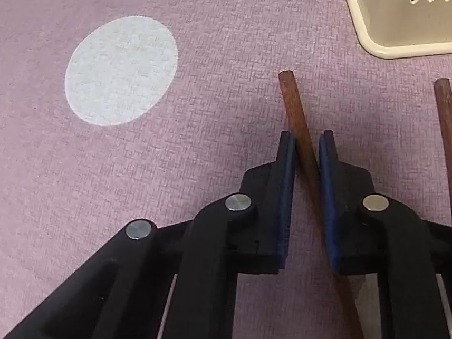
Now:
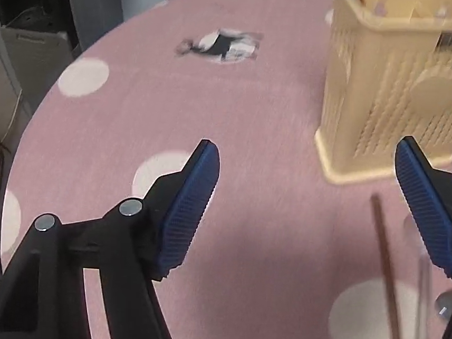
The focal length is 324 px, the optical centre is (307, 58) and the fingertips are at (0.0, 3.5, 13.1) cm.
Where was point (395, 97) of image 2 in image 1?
out of view
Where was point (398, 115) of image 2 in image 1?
out of view
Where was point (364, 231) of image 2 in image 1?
[424, 138]
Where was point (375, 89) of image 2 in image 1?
out of view
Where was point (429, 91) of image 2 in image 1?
out of view
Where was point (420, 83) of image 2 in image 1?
out of view
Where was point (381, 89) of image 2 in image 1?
out of view
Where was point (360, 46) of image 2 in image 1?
out of view
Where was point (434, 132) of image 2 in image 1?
out of view
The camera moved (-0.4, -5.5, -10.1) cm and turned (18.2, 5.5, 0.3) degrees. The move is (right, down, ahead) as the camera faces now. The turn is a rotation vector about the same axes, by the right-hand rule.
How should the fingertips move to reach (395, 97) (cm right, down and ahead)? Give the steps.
Same point in image 1: out of view, so can't triangulate
Estimated depth: about 20.1 cm
Right of the camera: about 5.7 cm
Down from the camera: about 2.5 cm
Offset = (right, down, depth) - fingertips = (5.7, 2.5, 20.1) - (0.0, 3.5, 13.1) = (5.7, -1.0, 7.0) cm
Would closing now pinch that exact spot? no
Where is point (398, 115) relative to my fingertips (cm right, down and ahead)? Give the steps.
Same point in image 1: out of view, so can't triangulate
Estimated depth: about 21.6 cm
Right of the camera: about 6.4 cm
Down from the camera: about 3.9 cm
Offset = (right, down, depth) - fingertips = (6.4, 3.9, 21.6) - (0.0, 3.5, 13.1) = (6.4, 0.4, 8.5) cm
Would closing now pinch that exact spot? no
